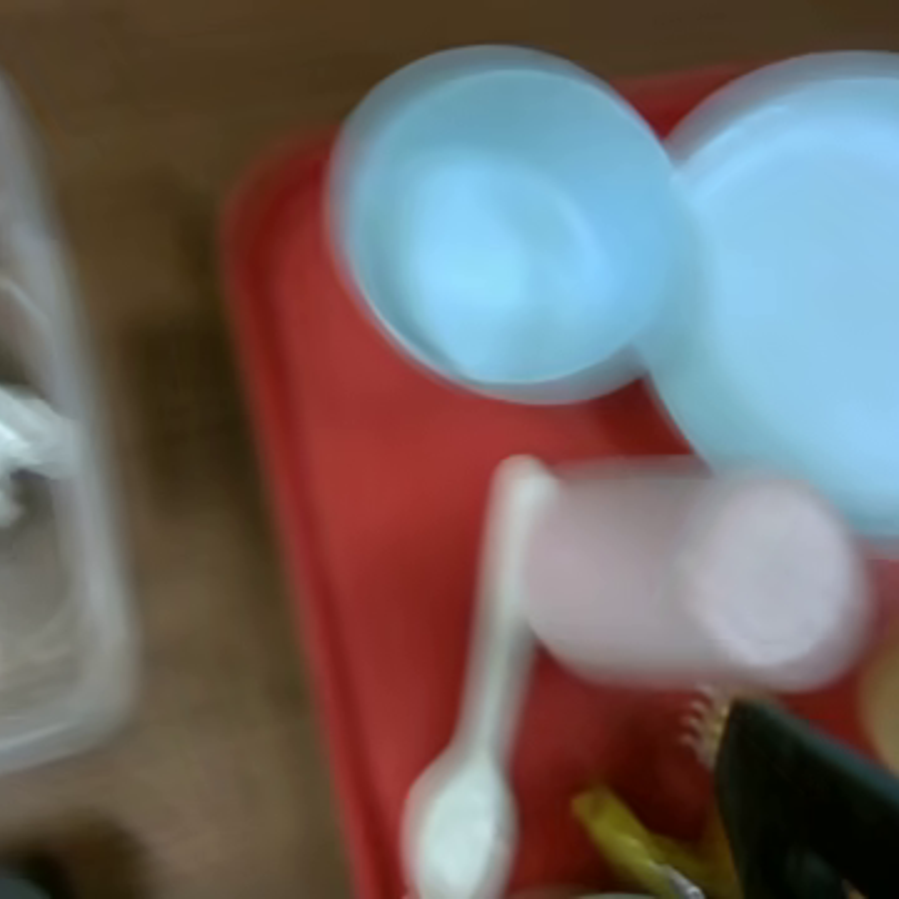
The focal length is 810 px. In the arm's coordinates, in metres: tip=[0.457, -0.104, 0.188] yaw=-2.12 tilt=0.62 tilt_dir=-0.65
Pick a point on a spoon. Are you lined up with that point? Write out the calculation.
Spoon: at (460, 815)
Where the gripper would land, going straight down: (284, 636)
Error right in the image ≈ 0.061 m
Error up in the image ≈ -0.060 m
Image right, in the arm's axes = (cos(yaw), sin(yaw)) = (cos(-2.12), sin(-2.12)) = (-0.522, -0.853)
Image up, in the arm's axes = (-sin(yaw), cos(yaw)) = (0.853, -0.522)
Move = error right * image right + error up * image up = 0.061 * (-0.522, -0.853) + (-0.060) * (0.853, -0.522) = (-0.083, -0.021) m
New position = tip + move = (0.457, -0.104) + (-0.083, -0.021) = (0.374, -0.125) m
Distance to move = sqrt((-0.083)^2 + (-0.021)^2) = 0.086 m
Lined up (within 0.02 m)? 0.086 >= 0.02, so no
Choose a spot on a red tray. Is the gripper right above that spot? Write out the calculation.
Red tray: at (388, 445)
Where the gripper would land, going straight down: (284, 636)
Error right in the image ≈ 0.037 m
Error up in the image ≈ 0.070 m
Image right, in the arm's axes = (cos(yaw), sin(yaw)) = (cos(-2.12), sin(-2.12)) = (-0.522, -0.853)
Image up, in the arm's axes = (-sin(yaw), cos(yaw)) = (0.853, -0.522)
Move = error right * image right + error up * image up = 0.037 * (-0.522, -0.853) + 0.070 * (0.853, -0.522) = (0.040, -0.068) m
New position = tip + move = (0.457, -0.104) + (0.040, -0.068) = (0.497, -0.172) m
Distance to move = sqrt(0.040^2 + (-0.068)^2) = 0.079 m
Lined up (within 0.02 m)? 0.079 >= 0.02, so no
